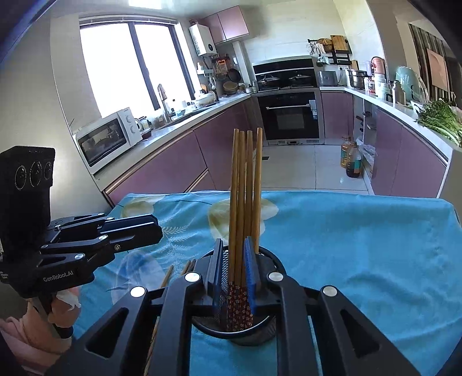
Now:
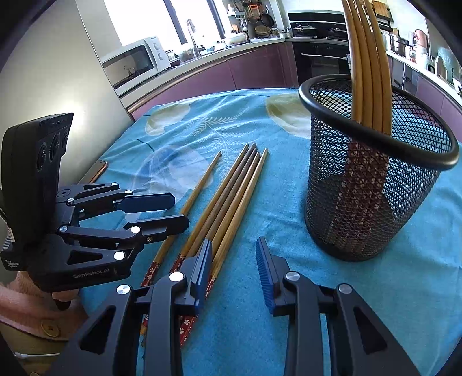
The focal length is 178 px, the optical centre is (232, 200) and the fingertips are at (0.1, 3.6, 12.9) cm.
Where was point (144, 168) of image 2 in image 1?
[122, 268]
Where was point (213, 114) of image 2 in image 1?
[169, 223]
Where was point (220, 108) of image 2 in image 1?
[174, 216]
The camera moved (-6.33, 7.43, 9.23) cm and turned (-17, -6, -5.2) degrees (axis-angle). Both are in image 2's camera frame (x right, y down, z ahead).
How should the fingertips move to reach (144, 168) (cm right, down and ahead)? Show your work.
In image 1: (122, 268)
Lens distortion: too large to triangulate
Estimated depth ≈ 24.4 cm
Right of the camera ≈ -13.4 cm
Down from the camera ≈ -4.8 cm
Offset = (right, down, depth) - fingertips = (-13.4, -4.8, 24.4) - (0.1, 3.6, 12.9) = (-13.5, -8.4, 11.5) cm
Would closing now pinch that exact spot? no
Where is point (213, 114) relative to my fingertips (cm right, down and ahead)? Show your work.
In image 1: (169, 223)
Lens distortion: too large to triangulate
Estimated depth ≈ 27.4 cm
Right of the camera ≈ -3.2 cm
Down from the camera ≈ -14.3 cm
Offset = (right, down, depth) - fingertips = (-3.2, -14.3, 27.4) - (0.1, 3.6, 12.9) = (-3.3, -17.9, 14.5) cm
Would closing now pinch that exact spot? no
